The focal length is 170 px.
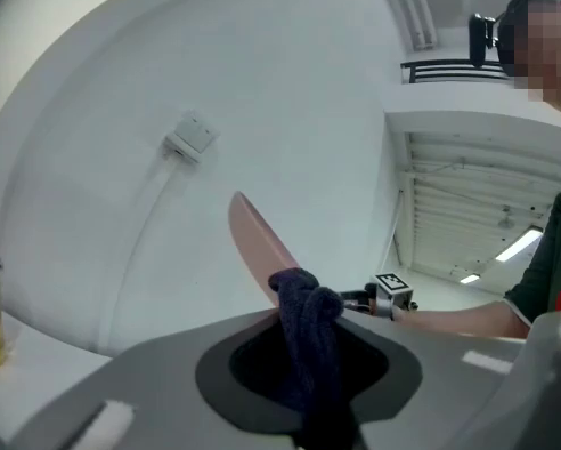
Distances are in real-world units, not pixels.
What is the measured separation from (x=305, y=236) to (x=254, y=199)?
27.8 cm

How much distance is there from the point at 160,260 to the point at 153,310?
12.4 cm

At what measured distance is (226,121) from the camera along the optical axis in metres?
0.387

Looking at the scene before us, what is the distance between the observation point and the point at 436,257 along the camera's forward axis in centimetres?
290.9

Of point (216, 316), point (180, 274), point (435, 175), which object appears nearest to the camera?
point (180, 274)

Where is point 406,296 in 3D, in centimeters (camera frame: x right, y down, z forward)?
(22.7, 13.3, 25.1)

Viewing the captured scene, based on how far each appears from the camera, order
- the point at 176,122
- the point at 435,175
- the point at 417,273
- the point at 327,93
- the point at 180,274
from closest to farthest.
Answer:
the point at 176,122
the point at 180,274
the point at 327,93
the point at 435,175
the point at 417,273

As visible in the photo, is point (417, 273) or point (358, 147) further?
point (417, 273)

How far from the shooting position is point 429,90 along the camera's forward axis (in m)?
0.839

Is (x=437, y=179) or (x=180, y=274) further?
(x=437, y=179)

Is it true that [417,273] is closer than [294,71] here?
No

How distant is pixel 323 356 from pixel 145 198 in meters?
0.401

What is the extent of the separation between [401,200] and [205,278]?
2.236 metres

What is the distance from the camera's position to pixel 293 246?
25.15 inches

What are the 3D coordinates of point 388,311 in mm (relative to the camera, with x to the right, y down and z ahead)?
(163, 136, 217)

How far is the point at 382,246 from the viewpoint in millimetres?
1570

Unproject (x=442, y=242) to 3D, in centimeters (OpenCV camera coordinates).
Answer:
(297.6, 33.6, 234.0)

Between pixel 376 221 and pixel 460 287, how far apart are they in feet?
13.045

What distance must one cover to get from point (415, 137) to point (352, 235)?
1319 millimetres

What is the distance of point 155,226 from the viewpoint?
335mm

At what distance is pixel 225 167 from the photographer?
1.371ft

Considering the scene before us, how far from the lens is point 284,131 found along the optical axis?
0.511 meters

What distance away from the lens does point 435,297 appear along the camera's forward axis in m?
2.935
